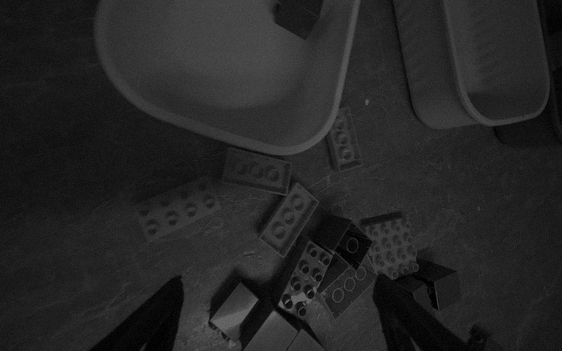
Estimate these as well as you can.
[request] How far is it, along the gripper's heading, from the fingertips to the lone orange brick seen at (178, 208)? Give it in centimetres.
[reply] 8.1
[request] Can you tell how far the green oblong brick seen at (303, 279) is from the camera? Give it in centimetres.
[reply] 19.1
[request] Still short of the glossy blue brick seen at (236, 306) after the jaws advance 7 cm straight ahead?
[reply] no
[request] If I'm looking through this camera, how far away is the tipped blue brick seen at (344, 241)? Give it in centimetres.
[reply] 18.4
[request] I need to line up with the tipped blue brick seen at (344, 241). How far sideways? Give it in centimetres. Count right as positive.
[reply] +6.3
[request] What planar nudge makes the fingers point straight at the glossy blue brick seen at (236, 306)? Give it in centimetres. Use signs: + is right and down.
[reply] -3.7, +8.9
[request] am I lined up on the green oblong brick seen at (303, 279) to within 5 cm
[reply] no
